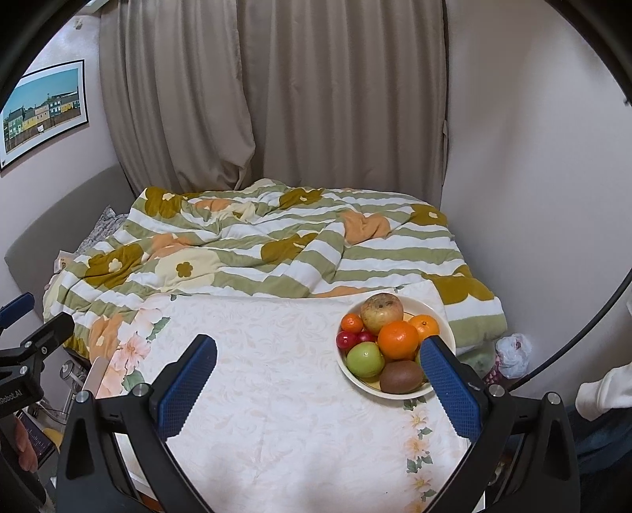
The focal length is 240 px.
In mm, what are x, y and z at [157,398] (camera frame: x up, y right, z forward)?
(-44, -54, 60)

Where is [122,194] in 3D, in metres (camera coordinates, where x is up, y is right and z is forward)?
(0.522, -1.357, 1.224)

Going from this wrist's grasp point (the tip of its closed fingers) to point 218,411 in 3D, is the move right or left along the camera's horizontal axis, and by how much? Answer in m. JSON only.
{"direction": "left", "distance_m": 0.149}

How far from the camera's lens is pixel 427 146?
47.07 inches

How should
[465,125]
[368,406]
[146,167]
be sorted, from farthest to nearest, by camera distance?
[146,167], [465,125], [368,406]

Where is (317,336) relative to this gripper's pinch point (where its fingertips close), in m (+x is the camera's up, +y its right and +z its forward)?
(-0.079, 0.001, 0.275)

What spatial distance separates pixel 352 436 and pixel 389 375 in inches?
3.95

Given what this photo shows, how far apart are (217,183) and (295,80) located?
78.1 cm

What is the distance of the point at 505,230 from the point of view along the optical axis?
0.705 meters

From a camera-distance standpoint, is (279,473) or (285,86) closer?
(279,473)

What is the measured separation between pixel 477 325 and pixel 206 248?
0.936 meters

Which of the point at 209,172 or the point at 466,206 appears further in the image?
the point at 209,172

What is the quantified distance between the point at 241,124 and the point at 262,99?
20.0cm

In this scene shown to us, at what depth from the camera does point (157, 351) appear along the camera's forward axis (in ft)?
1.220

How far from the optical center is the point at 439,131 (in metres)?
1.045

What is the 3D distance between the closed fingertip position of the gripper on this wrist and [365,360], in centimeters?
21.0

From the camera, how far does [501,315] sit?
1.652ft

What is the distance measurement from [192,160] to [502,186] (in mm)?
1611

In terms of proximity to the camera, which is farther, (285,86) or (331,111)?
(331,111)

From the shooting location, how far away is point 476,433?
0.054m

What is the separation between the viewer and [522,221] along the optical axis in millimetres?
599

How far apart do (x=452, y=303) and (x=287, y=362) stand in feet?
1.471

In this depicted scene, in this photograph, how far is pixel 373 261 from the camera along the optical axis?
0.852 meters

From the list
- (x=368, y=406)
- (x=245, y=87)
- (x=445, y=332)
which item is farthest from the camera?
(x=245, y=87)

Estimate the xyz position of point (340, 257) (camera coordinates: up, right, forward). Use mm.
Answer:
(43, 84, 859)

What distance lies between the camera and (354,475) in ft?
0.736

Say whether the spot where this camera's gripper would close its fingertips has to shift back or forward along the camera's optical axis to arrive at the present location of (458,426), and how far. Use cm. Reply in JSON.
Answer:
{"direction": "back", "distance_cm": 6.4}
